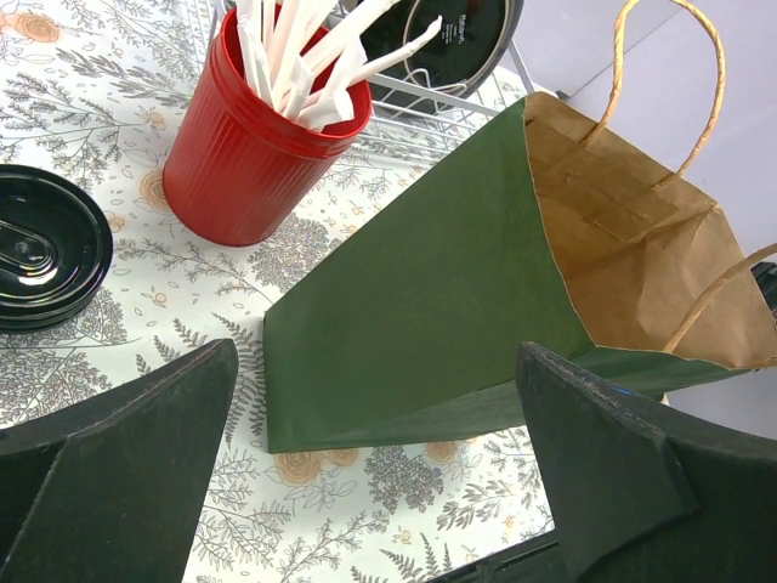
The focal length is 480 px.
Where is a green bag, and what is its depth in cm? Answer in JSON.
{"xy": [540, 237], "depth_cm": 17.1}
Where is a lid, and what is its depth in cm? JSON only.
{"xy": [55, 233], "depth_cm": 28.6}
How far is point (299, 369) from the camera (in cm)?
32.0
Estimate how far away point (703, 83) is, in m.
0.766
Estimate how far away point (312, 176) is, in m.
0.338
